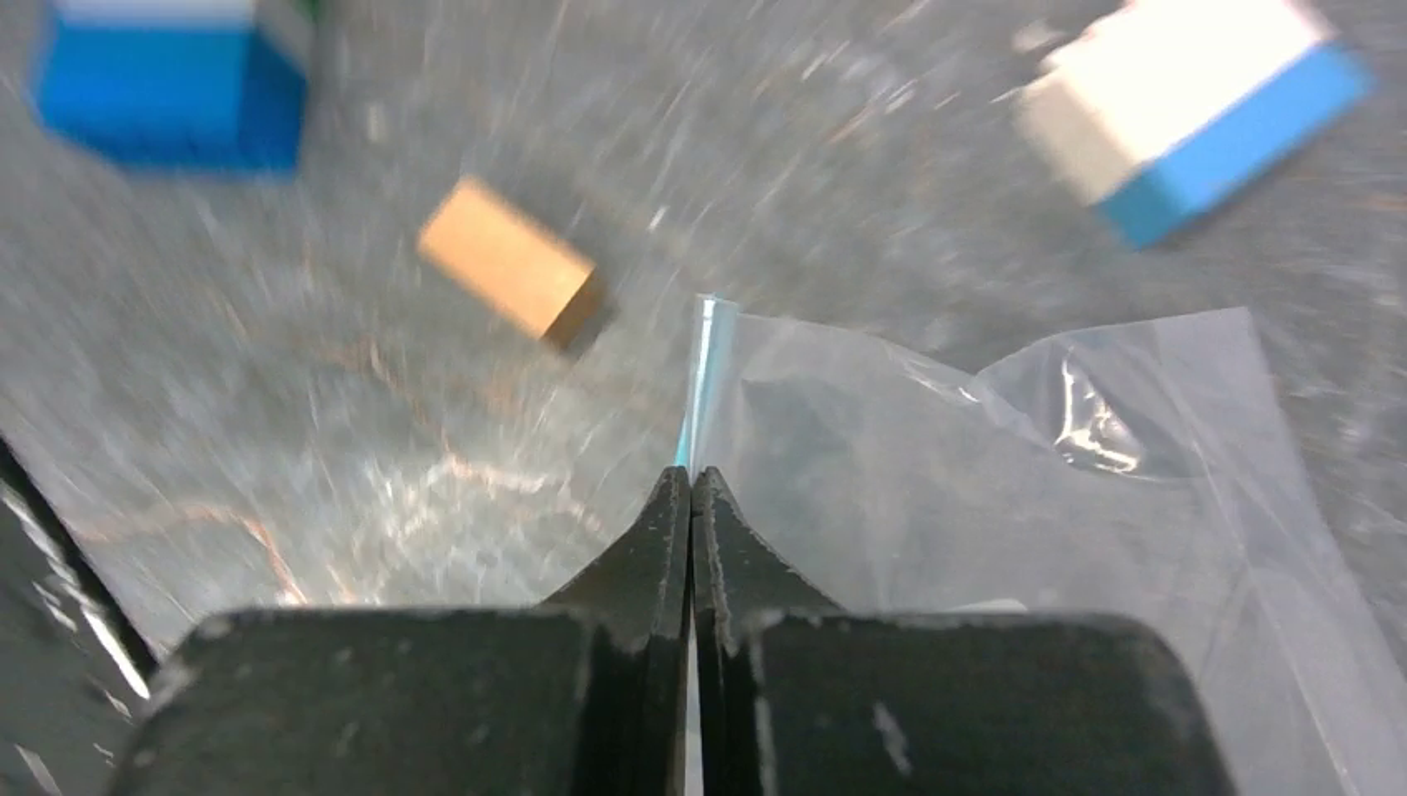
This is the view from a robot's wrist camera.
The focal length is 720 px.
In this image, is the blue strip at x=1268, y=125 narrower than 50 mm? Write 1 for yes and 0 for no.

1

